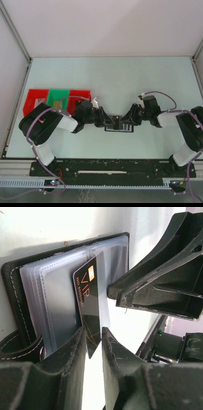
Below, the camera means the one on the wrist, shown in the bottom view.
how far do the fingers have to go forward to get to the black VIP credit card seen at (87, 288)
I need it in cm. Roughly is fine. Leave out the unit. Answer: 3
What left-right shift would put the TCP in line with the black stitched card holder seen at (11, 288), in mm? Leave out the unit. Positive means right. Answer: -45
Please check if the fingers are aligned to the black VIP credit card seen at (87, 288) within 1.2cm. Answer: No.
